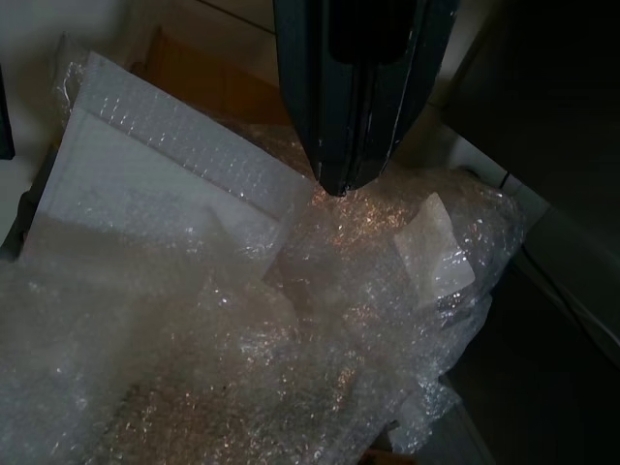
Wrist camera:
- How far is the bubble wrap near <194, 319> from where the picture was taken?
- about 31.0 cm
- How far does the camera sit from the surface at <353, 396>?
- about 31.7 cm
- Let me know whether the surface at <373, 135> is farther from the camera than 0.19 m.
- no
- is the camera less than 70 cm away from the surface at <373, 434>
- yes
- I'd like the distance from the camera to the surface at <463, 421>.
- about 53.5 cm
